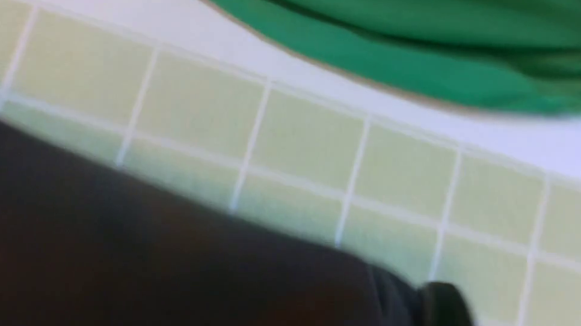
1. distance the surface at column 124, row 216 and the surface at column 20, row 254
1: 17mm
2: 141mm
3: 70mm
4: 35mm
4: 35mm
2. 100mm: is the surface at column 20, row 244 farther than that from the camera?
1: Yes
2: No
1: Yes
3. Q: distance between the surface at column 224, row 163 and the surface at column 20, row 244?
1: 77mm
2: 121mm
1: 77mm
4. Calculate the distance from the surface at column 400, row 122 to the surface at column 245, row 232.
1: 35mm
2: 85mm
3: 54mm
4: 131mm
2: 85mm
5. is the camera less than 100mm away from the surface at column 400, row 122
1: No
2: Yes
1: No
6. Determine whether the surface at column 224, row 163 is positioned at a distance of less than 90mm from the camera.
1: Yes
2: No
2: No
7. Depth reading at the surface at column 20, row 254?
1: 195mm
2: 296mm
1: 195mm
